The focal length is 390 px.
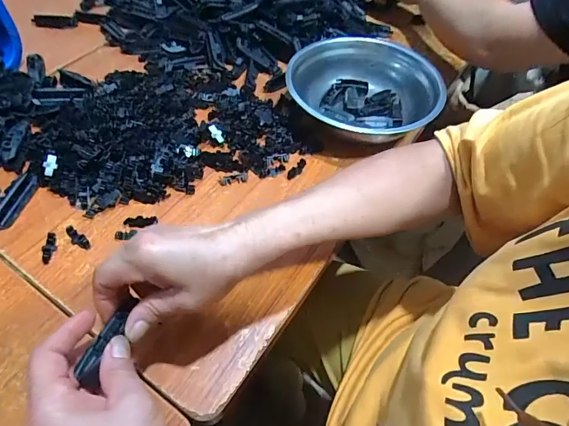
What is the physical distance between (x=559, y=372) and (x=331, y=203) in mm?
182

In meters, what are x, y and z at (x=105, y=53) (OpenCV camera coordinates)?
(-0.294, -0.261, 0.627)

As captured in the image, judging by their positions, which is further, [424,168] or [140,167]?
[140,167]

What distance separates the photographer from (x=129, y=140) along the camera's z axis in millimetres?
474

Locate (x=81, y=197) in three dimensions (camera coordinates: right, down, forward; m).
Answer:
(-0.233, -0.018, 0.437)

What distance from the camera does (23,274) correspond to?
1.258 feet

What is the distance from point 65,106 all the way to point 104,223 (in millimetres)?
200

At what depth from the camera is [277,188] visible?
0.476m

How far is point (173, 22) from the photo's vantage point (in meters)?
0.629

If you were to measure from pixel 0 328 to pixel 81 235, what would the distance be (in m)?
0.111

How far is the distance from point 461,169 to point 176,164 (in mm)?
307

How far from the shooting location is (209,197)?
0.459 m

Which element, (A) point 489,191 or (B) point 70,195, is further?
(B) point 70,195

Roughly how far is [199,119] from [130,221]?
18.3 centimetres

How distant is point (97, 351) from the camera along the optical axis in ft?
0.944

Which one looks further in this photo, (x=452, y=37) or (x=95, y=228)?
(x=452, y=37)

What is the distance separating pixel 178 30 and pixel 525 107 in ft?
1.708

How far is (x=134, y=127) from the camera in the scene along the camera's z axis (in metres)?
0.496

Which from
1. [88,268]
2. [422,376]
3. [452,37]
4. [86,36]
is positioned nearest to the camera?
[422,376]

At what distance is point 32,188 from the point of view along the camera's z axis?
0.440m

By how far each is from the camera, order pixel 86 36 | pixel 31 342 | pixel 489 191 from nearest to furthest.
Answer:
1. pixel 489 191
2. pixel 31 342
3. pixel 86 36

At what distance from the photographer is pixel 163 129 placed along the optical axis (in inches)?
19.25

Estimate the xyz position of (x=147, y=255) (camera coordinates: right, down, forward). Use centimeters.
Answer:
(-9.9, 3.1, 27.6)
